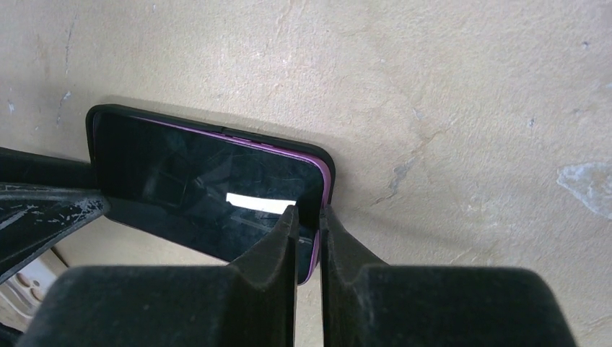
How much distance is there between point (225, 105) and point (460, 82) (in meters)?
0.114

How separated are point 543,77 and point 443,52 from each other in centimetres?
4.0

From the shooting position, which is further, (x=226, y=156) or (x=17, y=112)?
(x=17, y=112)

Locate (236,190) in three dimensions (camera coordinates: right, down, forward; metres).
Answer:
(-0.039, 0.006, 0.163)

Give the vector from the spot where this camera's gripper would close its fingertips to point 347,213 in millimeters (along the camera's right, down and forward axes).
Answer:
(20, 3, 16)

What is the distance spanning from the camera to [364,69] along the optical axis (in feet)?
0.463

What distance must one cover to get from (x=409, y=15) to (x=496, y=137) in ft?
0.210

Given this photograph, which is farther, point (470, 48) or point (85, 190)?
point (85, 190)

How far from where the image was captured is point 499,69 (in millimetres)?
126

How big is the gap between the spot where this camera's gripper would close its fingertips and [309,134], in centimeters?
3.8

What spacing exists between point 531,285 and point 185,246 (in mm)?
186

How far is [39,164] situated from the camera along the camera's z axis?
0.574 ft

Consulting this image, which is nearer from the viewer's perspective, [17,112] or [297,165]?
[297,165]

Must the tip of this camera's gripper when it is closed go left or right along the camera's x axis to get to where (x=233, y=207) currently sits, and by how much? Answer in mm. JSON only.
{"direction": "left", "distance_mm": 40}

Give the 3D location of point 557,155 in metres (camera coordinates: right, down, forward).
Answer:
(0.103, -0.010, 0.130)

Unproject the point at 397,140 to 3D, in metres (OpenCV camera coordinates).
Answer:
(0.040, -0.018, 0.147)

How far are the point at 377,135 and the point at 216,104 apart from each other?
0.283ft

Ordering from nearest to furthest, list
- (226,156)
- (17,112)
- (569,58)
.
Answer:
1. (569,58)
2. (226,156)
3. (17,112)

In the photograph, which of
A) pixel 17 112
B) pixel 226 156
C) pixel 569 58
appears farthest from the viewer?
pixel 17 112

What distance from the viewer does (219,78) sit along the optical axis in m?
0.162

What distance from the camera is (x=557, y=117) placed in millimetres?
126

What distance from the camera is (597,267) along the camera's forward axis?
0.458 feet

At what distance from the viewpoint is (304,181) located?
15.2 centimetres

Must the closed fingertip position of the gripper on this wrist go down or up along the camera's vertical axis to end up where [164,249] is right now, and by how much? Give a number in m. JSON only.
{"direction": "down", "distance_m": 0.033}

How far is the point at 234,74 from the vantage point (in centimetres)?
15.9

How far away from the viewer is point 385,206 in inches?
6.25
